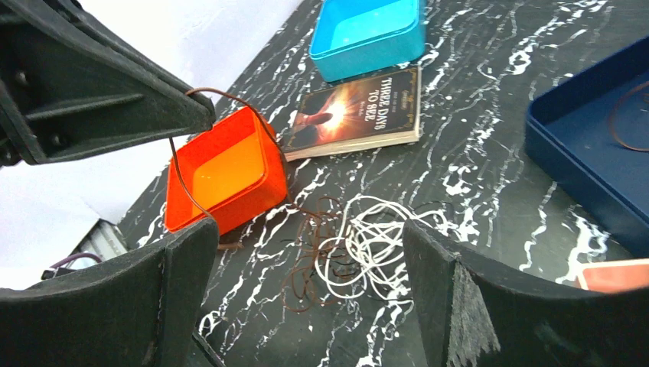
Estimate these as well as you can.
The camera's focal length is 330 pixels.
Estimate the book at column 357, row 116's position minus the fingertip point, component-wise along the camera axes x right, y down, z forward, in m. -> (0.056, -0.123, 0.349)
